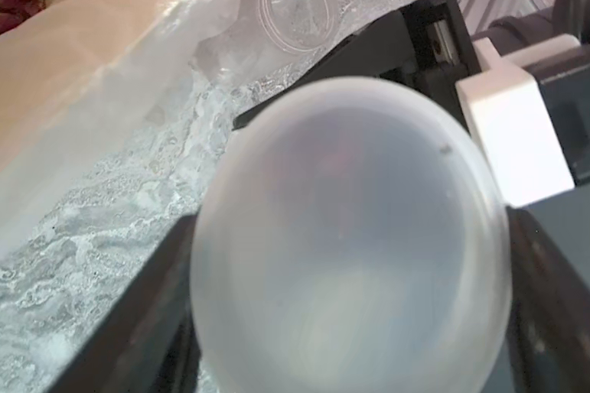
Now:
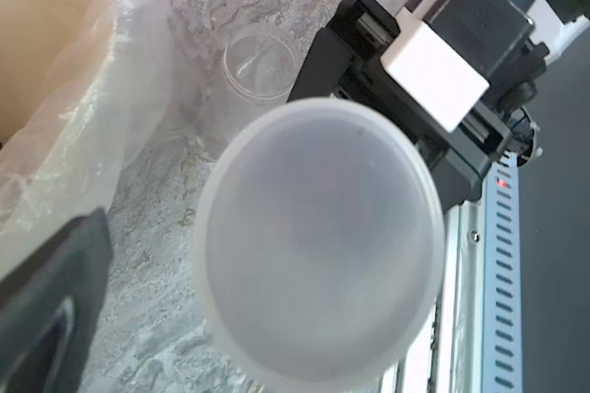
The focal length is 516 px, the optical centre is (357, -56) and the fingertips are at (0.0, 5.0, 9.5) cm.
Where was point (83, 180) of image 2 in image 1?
[154, 84]
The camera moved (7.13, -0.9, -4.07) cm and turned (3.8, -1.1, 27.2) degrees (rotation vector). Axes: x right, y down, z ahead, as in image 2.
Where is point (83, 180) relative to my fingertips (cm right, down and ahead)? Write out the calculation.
Same point in image 1: (154, 84)
Lens distortion: small
Without the rotation = (154, 84) rotated by (-3.8, 1.1, -27.2) degrees = (256, 197)
Shift in x = 256 − 83 = 173 px
Pixels from centre = 256 − 357 = -101 px
Depth = (focal length × move right − pixels from centre × move ahead) / shift = (516 × 7.13 − (-101) × (-4.07)) / 173 = (3679.08 − 411.07) / 173 = 3268.01 / 173 = 18.9 cm
Right of the camera ≈ -10.0 cm
Down from the camera ≈ 8.1 cm
Offset = (right, down, depth) − fingertips = (-10.0, 8.1, 18.9) − (0.0, 5.0, 9.5) = (-10.0, 3.1, 9.4) cm
Would the fingertips close on that exact spot? no
